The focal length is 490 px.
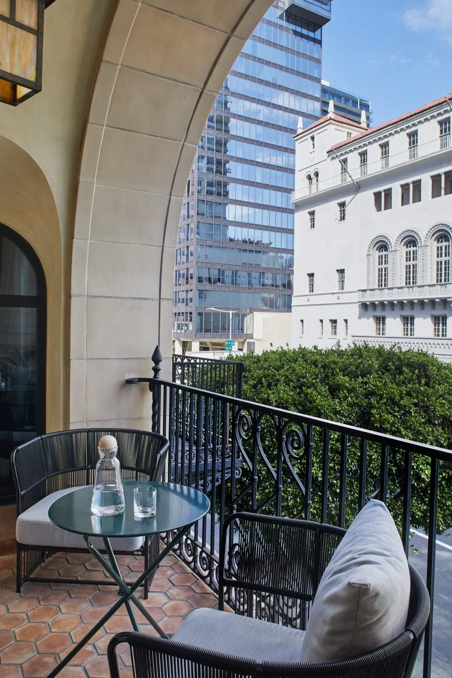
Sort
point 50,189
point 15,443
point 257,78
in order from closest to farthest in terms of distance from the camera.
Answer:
point 50,189 → point 15,443 → point 257,78

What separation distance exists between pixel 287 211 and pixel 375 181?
2429 centimetres

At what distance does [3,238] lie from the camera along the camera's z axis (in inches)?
149

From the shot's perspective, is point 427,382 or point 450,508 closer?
point 450,508

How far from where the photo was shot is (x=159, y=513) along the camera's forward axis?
6.29ft

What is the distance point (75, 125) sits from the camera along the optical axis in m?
3.13

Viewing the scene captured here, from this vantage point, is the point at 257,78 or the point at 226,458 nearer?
the point at 226,458

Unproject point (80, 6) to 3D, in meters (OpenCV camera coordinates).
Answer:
(-0.83, -1.89, 2.80)

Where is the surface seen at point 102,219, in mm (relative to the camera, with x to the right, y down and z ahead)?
(-834, -810, 3330)

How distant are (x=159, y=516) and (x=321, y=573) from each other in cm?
67

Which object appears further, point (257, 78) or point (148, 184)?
point (257, 78)

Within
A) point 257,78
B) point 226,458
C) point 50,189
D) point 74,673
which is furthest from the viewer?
point 257,78

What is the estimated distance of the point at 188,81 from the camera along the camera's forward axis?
125 inches

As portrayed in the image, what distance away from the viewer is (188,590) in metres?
2.64

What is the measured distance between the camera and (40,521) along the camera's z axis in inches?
94.3

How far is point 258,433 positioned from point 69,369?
165 cm

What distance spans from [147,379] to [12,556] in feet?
4.56

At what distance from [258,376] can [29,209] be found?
893 cm

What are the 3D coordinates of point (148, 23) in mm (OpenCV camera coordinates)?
(-440, -1801, 2819)

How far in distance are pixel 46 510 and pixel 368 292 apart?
38842mm

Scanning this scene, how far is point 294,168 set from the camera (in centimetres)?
6064

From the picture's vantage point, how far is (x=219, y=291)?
187 ft

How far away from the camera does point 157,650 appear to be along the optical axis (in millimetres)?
994
